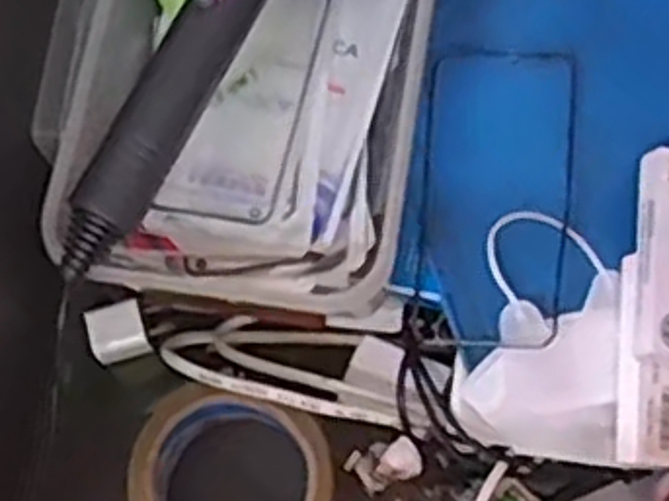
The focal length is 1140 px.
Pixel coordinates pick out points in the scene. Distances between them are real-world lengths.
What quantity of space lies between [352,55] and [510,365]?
174 mm

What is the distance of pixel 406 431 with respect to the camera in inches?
22.10

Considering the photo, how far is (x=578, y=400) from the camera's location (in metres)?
0.559

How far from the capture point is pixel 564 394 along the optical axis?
55.8cm

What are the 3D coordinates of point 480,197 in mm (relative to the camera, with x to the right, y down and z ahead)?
(73, -26, 567)

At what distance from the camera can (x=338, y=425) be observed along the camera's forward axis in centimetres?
56.0

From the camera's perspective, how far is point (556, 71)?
0.572 meters

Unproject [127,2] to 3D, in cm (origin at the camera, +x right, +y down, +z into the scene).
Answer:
(-10.2, -12.3, 56.5)

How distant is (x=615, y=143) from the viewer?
22.73 inches

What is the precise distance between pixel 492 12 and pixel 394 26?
0.050 m

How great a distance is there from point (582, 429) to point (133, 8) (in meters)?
0.304

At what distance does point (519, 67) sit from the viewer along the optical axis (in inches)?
22.62

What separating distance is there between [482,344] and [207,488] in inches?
6.39

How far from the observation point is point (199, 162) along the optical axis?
560mm

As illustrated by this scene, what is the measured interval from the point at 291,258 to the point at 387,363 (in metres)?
0.083

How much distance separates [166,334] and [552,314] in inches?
8.09

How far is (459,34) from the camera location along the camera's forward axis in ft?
1.897

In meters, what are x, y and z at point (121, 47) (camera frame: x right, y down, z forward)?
(-0.105, -0.101, 0.566)
